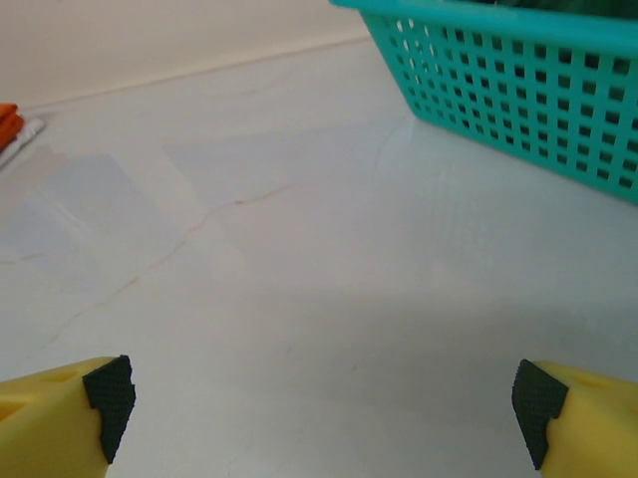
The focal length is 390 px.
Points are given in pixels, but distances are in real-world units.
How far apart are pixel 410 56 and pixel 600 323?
6.89 inches

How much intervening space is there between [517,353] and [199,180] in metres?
0.272

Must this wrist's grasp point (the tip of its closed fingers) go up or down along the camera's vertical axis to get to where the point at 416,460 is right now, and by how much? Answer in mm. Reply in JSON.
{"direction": "down", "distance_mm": 58}

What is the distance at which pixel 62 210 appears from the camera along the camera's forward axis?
1.243 ft

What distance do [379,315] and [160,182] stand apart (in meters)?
0.247

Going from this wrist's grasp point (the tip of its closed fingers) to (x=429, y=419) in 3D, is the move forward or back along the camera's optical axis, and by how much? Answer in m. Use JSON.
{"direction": "forward", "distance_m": 0.075}

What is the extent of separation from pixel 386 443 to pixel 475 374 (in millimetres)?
50

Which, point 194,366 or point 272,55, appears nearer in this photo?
point 194,366

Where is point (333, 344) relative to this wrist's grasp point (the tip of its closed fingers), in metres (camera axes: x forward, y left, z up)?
(0.111, -0.007, -0.021)

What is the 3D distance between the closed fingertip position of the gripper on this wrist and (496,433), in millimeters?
106

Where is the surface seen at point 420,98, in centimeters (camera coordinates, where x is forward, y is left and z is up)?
(26.9, -7.1, 9.7)

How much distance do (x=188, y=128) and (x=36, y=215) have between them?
0.175 metres

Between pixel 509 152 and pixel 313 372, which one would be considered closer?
pixel 313 372

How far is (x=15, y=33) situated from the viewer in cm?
55.0

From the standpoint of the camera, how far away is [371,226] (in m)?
0.248

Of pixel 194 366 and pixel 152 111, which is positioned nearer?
pixel 194 366

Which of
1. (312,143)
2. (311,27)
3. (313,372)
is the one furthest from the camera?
(311,27)

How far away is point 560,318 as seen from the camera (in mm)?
178

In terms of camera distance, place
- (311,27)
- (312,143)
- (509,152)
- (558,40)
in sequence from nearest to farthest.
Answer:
(558,40)
(509,152)
(312,143)
(311,27)

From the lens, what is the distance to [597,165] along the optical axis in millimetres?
193

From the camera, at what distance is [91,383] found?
0.079 meters

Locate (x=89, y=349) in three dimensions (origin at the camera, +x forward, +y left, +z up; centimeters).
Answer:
(25.4, 14.9, -7.2)

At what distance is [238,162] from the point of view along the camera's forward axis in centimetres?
33.9

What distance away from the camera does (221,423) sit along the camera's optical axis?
0.643 ft

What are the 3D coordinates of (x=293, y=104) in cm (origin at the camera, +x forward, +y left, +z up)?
(37.3, 2.2, 12.9)

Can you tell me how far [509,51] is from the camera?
0.569 feet
